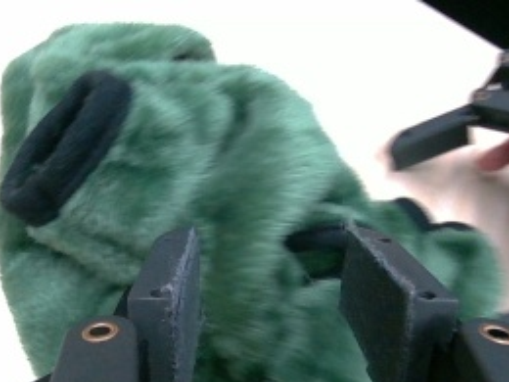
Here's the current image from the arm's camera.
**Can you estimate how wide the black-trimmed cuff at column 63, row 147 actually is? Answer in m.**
Approximately 0.017 m.

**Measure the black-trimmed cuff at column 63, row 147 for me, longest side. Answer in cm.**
Approximately 4.5 cm.

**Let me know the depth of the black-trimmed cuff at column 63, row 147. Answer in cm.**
Approximately 11.2 cm.

